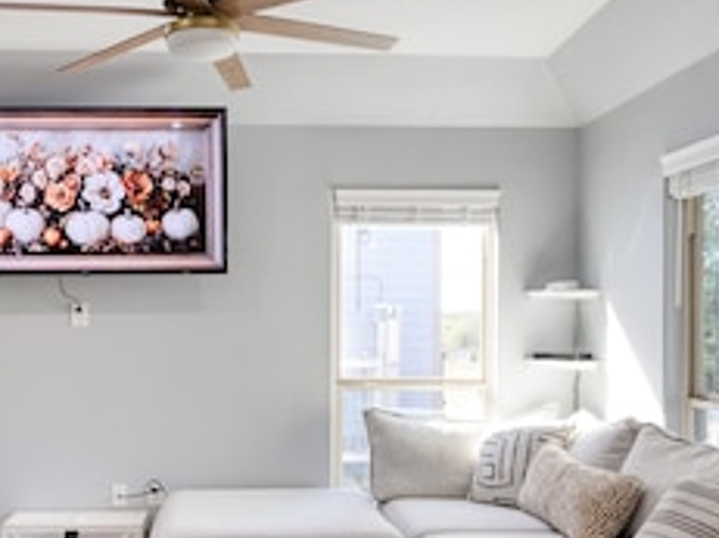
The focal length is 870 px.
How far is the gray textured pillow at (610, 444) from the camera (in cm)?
372.4
